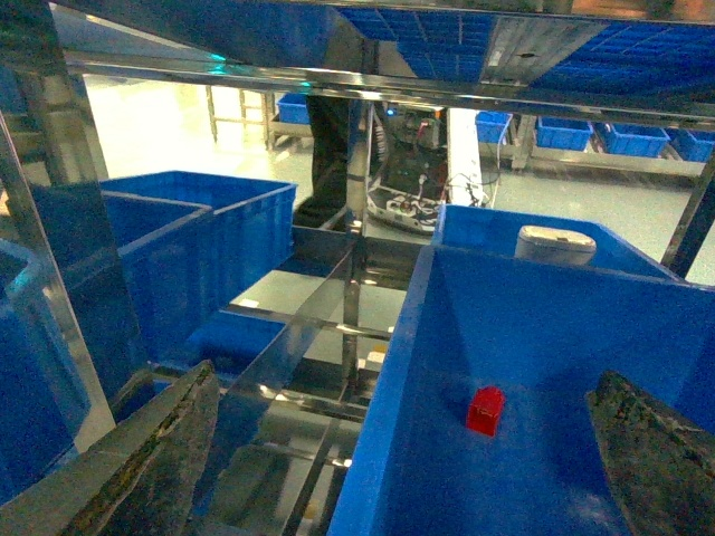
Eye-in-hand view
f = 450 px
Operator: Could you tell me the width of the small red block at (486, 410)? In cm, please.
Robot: 3.4 cm
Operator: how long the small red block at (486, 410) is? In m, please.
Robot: 0.057 m
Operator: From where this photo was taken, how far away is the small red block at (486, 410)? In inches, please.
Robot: 19.0 in
